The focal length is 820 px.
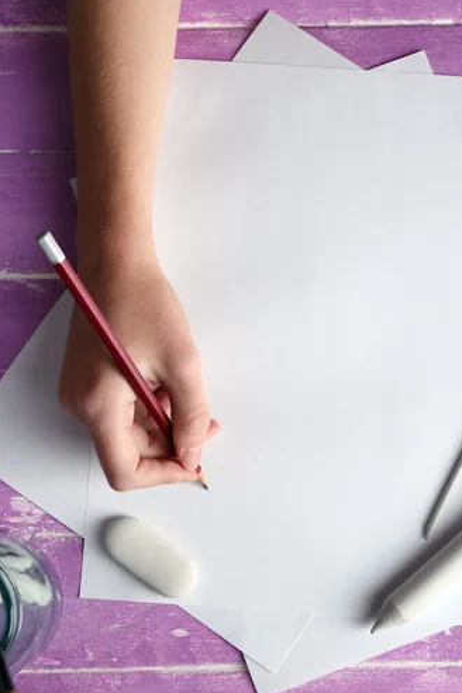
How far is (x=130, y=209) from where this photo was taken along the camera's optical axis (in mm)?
583

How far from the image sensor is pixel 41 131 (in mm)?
631

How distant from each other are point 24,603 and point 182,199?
12.7 inches

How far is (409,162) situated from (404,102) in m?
0.05

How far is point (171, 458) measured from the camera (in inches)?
23.2

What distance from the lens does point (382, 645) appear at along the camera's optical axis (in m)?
0.61

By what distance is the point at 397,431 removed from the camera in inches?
23.9

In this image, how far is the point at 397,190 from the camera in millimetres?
607

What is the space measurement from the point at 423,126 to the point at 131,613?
0.43 metres

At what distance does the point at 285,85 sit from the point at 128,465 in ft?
0.99

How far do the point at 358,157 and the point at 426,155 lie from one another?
5 cm

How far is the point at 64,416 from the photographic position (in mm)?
631

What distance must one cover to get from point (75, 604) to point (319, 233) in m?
0.34

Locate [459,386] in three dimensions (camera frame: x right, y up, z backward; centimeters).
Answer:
(17, -3, -60)

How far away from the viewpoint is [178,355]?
56cm

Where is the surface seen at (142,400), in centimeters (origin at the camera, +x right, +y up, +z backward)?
(-6, -4, -55)

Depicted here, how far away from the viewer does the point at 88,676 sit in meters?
0.64

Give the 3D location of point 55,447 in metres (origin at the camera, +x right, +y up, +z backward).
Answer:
(-0.14, -0.08, -0.63)
